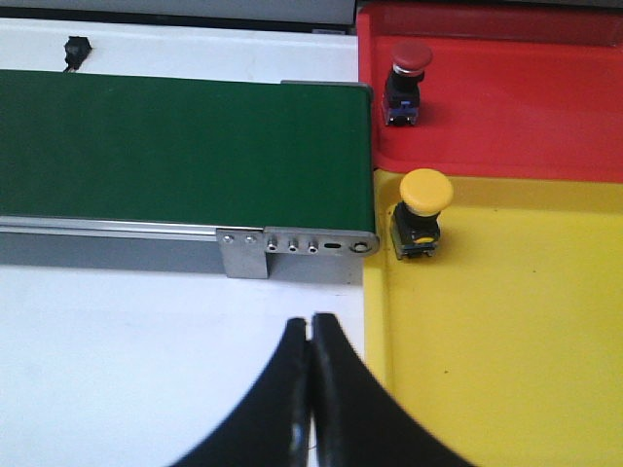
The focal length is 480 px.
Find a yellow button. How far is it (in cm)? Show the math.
Position in the image: (426, 192)
Opposite edges: (411, 171), (441, 210)
Apparent size = √((441 − 411)² + (210 − 171)²) = 49 px
Real size ≈ 3.6 cm
Distance from the camera = focal length × real size ÷ apparent size = 480 × 3.6 ÷ 49 = 35.3 cm
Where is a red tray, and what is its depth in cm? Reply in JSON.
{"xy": [522, 87], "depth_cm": 50.9}
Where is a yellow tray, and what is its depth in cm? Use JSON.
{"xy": [494, 335], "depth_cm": 35.5}
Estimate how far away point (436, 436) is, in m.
0.317
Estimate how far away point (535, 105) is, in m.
0.493
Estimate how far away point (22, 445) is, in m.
0.314
